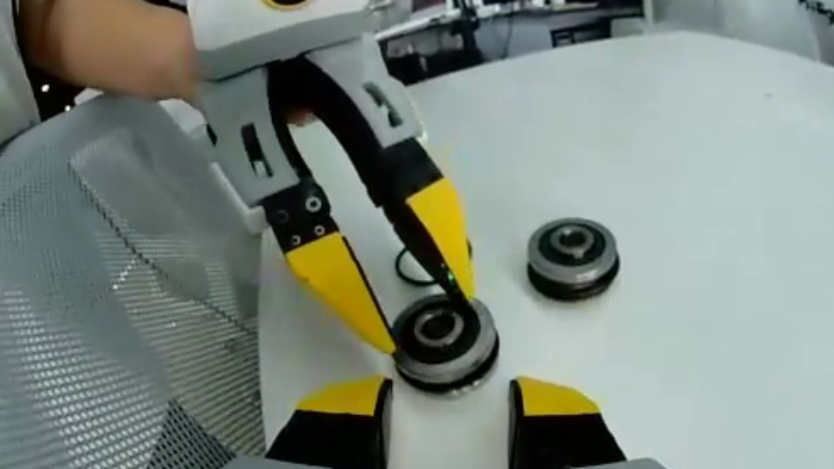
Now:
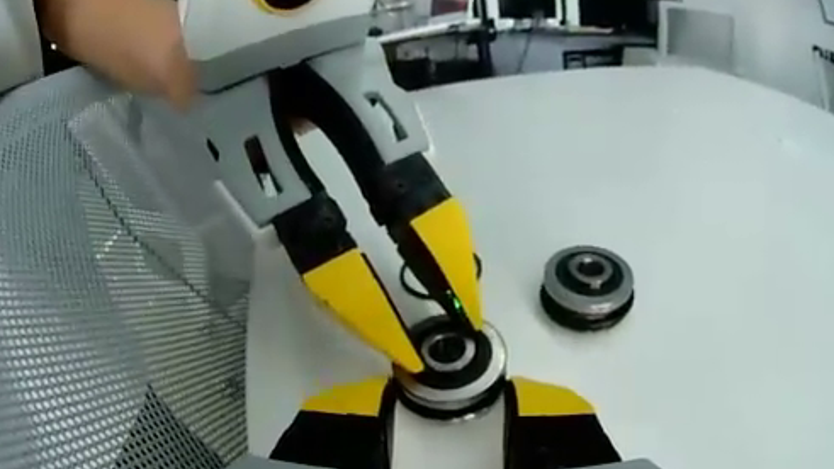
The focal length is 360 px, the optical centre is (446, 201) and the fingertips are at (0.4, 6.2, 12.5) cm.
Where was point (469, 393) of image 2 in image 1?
[460, 365]
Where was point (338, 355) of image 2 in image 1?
[342, 347]
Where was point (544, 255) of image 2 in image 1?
[528, 231]
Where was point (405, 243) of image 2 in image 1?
[400, 223]
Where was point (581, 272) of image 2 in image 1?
[563, 244]
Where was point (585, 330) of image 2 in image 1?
[571, 299]
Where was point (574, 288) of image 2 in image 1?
[558, 259]
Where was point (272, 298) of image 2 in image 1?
[279, 299]
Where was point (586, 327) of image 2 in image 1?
[573, 296]
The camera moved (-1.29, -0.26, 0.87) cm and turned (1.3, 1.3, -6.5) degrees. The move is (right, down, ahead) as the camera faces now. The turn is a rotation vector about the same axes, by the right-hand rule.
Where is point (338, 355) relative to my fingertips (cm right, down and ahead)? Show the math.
Match in image 1: (342, 347)
Lens distortion: too large to triangulate
Estimated depth ≈ 14.4 cm
Right of the camera ≈ -4.8 cm
Down from the camera ≈ 6.9 cm
From the fingertips = (right, down, depth) − fingertips = (-4.8, 6.9, 14.4) − (0.4, 6.2, 12.5) = (-5.2, 0.7, 1.9) cm
Between the fingers? no
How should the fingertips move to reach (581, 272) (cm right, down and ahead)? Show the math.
Match in image 1: (563, 244)
Lens distortion: too large to triangulate
Estimated depth ≈ 15.1 cm
Right of the camera ≈ 6.1 cm
Down from the camera ≈ 3.2 cm
From the fingertips = (right, down, depth) − fingertips = (6.1, 3.2, 15.1) − (0.4, 6.2, 12.5) = (5.7, -3.0, 2.6) cm
Between the fingers? no
